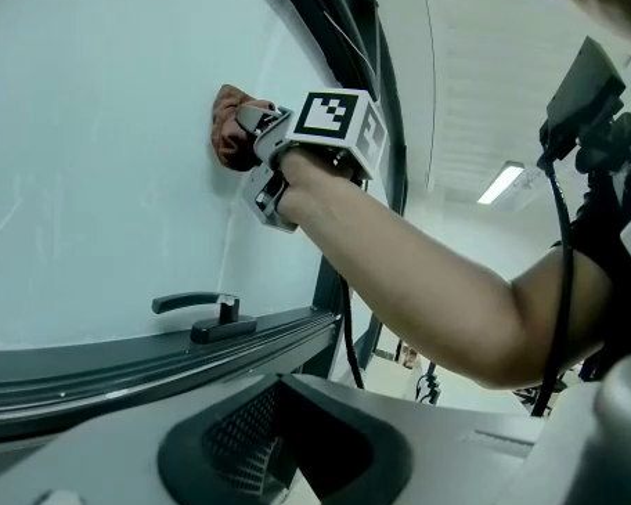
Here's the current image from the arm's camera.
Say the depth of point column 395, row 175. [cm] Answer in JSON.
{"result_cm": 235}
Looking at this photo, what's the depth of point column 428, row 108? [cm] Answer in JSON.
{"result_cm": 173}
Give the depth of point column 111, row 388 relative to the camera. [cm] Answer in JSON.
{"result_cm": 10}
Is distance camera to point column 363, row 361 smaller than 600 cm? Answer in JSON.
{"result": true}
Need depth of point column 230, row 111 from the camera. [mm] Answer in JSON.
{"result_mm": 253}
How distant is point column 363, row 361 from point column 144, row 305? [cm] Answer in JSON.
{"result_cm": 267}
